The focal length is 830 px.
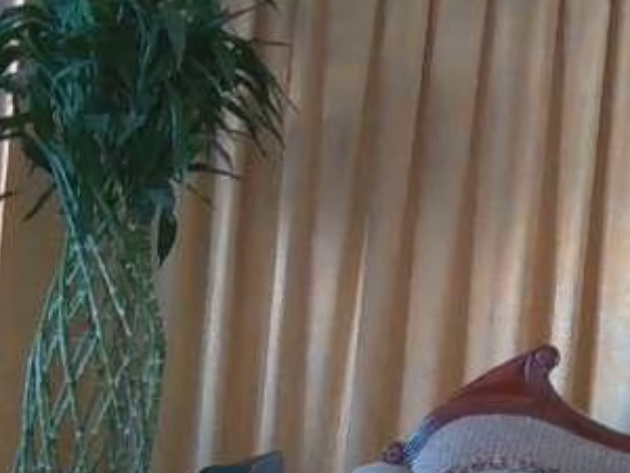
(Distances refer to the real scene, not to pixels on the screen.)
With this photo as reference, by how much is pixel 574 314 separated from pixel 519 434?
669mm

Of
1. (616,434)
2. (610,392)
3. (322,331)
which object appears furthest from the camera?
(322,331)

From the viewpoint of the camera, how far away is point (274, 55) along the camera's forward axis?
2626mm

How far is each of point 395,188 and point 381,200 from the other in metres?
0.059

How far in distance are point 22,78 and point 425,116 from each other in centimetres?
109.8

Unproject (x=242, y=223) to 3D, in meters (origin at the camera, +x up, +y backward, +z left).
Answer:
(0.037, -2.646, 0.218)

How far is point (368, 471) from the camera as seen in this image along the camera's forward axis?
181.5 centimetres

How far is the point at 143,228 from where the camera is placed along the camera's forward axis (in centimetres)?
203.4

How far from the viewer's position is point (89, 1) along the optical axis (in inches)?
74.19

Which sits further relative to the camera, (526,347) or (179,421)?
(179,421)

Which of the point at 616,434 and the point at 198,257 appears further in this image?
the point at 198,257

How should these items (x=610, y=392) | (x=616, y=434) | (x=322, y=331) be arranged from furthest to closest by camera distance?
(x=322, y=331) → (x=610, y=392) → (x=616, y=434)

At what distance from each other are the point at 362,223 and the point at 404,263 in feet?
0.580

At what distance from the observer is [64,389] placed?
1.957 meters

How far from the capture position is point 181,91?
6.246 feet

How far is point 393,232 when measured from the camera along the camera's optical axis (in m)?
2.495

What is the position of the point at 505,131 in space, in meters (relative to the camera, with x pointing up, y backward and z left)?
(0.310, -2.401, -0.559)

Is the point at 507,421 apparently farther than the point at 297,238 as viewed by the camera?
No

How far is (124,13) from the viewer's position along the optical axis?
1.921 metres

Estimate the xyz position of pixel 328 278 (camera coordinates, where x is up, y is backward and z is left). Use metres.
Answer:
(-0.130, -2.557, -0.047)

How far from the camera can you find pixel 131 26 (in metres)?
1.916

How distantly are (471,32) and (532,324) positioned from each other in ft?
2.901

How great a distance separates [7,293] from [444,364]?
1.440 metres
